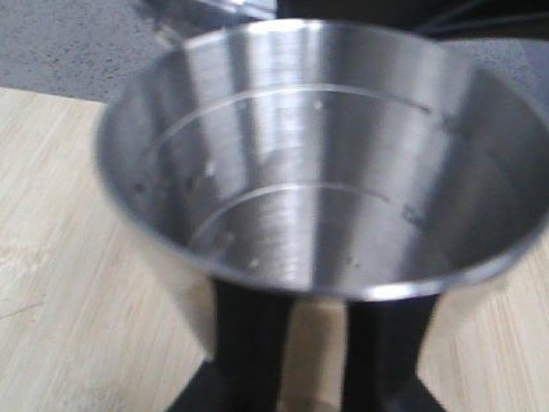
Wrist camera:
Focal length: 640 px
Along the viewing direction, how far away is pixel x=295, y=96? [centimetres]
approximately 10.4 centimetres
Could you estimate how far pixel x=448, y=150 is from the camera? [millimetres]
approximately 100 millimetres
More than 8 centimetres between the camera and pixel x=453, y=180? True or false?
true
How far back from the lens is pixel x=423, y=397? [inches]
approximately 3.4 inches
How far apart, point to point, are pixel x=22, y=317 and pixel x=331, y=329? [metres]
approximately 0.173 metres
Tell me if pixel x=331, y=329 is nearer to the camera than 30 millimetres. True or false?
false
